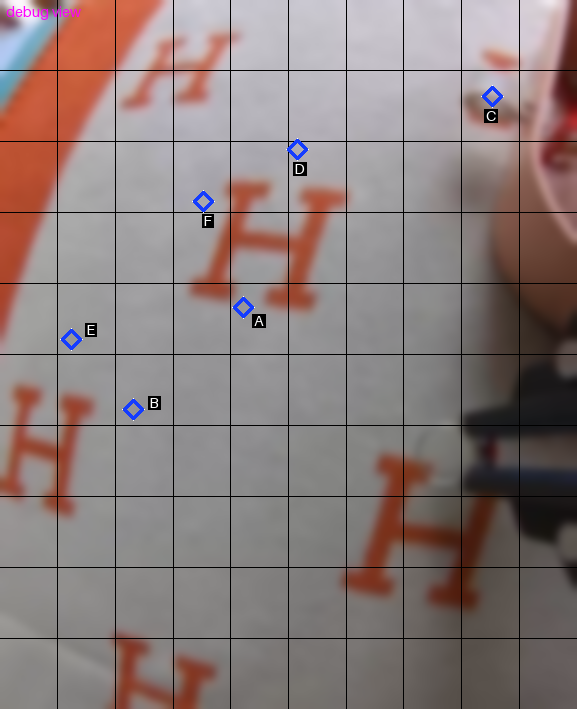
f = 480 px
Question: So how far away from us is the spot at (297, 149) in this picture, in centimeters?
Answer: 16.8

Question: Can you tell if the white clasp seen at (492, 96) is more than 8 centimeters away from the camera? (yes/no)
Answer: Yes

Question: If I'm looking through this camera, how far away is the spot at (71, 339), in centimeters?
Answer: 17.3

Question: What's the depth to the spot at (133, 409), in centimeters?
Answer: 16.2

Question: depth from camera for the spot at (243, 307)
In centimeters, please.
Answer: 16.0

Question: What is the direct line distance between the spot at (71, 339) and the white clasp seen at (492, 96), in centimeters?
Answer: 17.0

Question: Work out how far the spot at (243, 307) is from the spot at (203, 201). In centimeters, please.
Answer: 4.7

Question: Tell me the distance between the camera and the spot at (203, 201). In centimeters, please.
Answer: 17.1

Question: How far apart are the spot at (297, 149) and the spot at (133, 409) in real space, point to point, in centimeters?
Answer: 11.2

